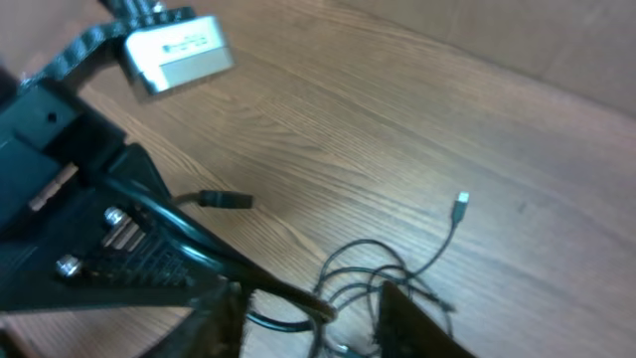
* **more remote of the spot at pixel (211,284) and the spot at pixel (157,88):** the spot at pixel (211,284)
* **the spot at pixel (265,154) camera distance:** 50.2 cm
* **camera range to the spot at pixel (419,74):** 50.3 cm
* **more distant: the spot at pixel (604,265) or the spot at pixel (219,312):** the spot at pixel (604,265)
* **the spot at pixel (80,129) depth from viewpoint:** 10.6 cm
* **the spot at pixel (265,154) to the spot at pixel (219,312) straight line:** 44.0 cm
